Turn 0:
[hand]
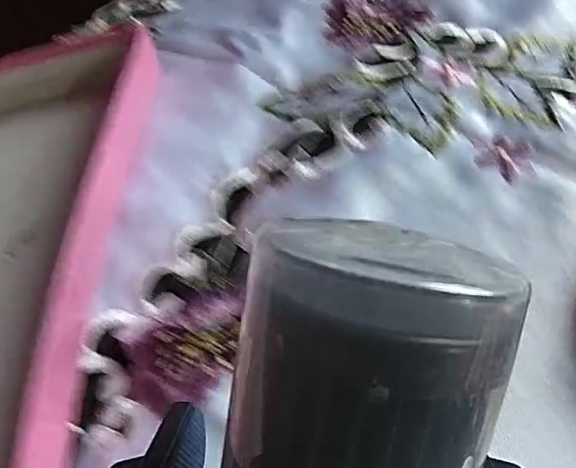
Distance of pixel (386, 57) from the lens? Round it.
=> The camera is separated from pixel (386, 57) by 27cm.
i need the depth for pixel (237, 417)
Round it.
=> In camera coordinates, pixel (237, 417) has a depth of 8cm.
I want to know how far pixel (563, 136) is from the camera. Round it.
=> The image puts pixel (563, 136) at a depth of 22cm.
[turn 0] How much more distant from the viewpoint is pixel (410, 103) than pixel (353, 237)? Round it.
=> From the viewpoint, pixel (410, 103) is farther than pixel (353, 237) by approximately 15cm.
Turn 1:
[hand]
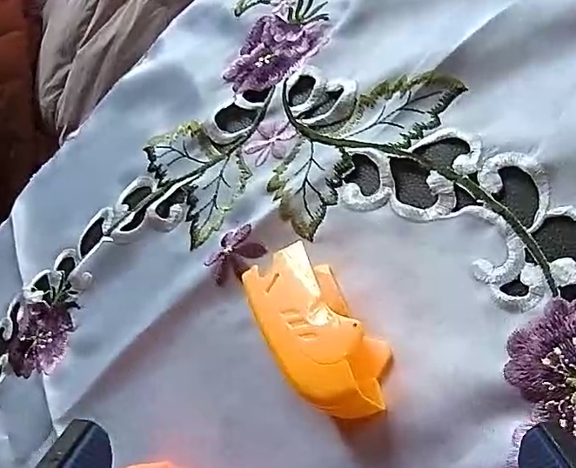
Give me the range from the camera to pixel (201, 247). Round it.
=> The scene depth at pixel (201, 247) is 25cm.
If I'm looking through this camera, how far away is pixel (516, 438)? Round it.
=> Pixel (516, 438) sits 14cm from the camera.
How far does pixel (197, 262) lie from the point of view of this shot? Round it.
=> The depth of pixel (197, 262) is 25cm.
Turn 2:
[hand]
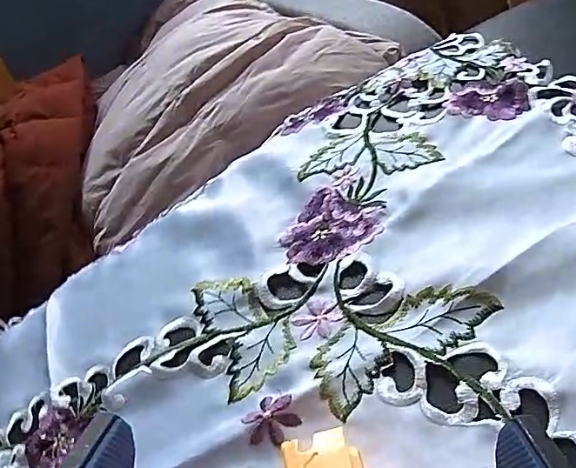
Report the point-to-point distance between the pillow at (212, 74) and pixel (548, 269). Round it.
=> The straight-line distance between the pillow at (212, 74) and pixel (548, 269) is 40cm.
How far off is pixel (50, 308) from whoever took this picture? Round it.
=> The distance between the lens and pixel (50, 308) is 39cm.
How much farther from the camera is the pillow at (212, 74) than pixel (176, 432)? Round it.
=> Depth-wise, the pillow at (212, 74) exceeds pixel (176, 432) by 26cm.
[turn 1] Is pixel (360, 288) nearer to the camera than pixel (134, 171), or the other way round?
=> Of pixel (134, 171) and pixel (360, 288), nearest the camera position is pixel (360, 288).
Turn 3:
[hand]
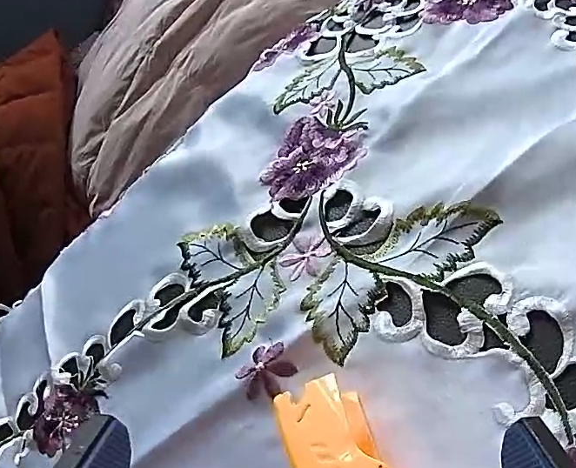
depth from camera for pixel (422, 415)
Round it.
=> From the lens, pixel (422, 415) is about 19cm away.
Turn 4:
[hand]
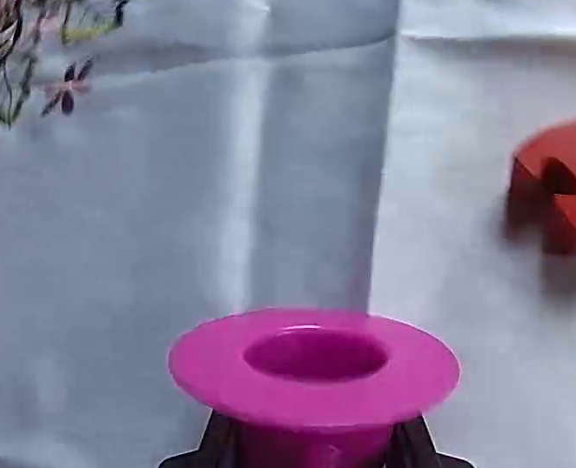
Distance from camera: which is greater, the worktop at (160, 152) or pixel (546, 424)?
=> When the worktop at (160, 152) and pixel (546, 424) are compared by camera distance, the farther is the worktop at (160, 152).
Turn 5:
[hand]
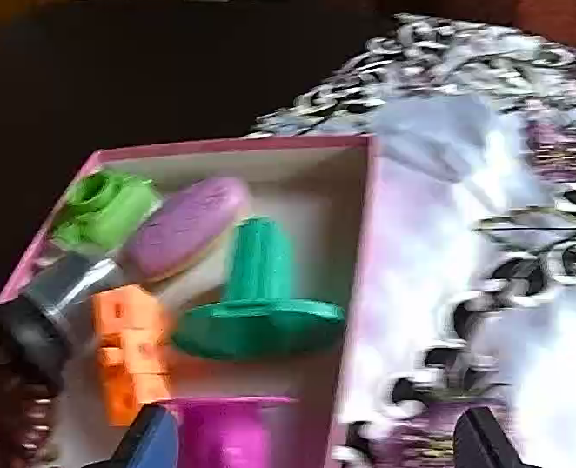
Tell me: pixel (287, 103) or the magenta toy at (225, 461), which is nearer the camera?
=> Of pixel (287, 103) and the magenta toy at (225, 461), the one in front from the camera's view is the magenta toy at (225, 461).
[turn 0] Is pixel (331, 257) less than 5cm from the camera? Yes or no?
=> No
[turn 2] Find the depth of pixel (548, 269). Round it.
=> The camera is separated from pixel (548, 269) by 24cm.
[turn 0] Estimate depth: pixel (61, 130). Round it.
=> The distance between the lens and pixel (61, 130) is 26cm.
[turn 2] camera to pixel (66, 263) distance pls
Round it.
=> The camera is separated from pixel (66, 263) by 56cm.
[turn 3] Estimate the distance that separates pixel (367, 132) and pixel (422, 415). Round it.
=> Straight-line distance, pixel (367, 132) to pixel (422, 415): 16cm.
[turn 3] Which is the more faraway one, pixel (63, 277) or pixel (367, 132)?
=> Of pixel (63, 277) and pixel (367, 132), the more distant from the viewpoint is pixel (63, 277).
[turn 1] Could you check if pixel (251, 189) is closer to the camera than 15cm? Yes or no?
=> No
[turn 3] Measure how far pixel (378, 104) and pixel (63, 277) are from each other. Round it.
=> The estimated distance from pixel (63, 277) to pixel (378, 104) is 26cm.
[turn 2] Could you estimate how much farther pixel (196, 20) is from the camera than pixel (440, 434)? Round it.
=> Relative to the camera, pixel (196, 20) is deeper than pixel (440, 434) by 40cm.
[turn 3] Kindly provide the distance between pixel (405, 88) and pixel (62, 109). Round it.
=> Pixel (62, 109) lies at a distance from pixel (405, 88) of about 45cm.
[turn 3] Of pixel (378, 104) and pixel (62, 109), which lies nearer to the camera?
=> In the depth comparison of pixel (378, 104) and pixel (62, 109), the closer one is pixel (378, 104).
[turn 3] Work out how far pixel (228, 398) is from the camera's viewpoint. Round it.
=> The estimated depth of pixel (228, 398) from the camera is 24cm.
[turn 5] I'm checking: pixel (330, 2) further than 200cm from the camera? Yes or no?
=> No
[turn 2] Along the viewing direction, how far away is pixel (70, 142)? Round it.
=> Pixel (70, 142) lies at roughly 60cm from the camera.
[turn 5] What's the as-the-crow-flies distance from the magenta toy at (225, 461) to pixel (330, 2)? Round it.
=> Measured in 3D, the distance from the magenta toy at (225, 461) to pixel (330, 2) is 74cm.
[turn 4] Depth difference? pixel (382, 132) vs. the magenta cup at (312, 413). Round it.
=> The depth gap between the magenta cup at (312, 413) and the farther pixel (382, 132) is 8cm.
